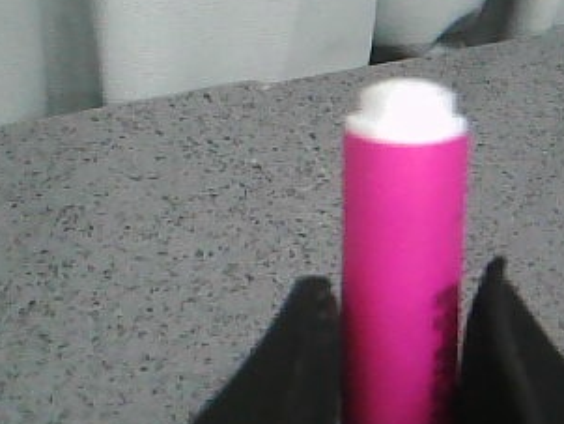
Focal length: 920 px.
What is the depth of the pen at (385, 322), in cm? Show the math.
Actual size ≈ 1.3 cm
Edge pixels: (340, 322), (457, 324)
Size in the image = √((457 − 340)² + (324 − 322)²) = 117 px
Depth = focal length × actual size / size in the image = 920 × 1.3 / 117 = 10.2 cm
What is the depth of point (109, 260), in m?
0.307
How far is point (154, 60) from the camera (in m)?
0.371
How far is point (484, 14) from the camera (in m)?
0.504
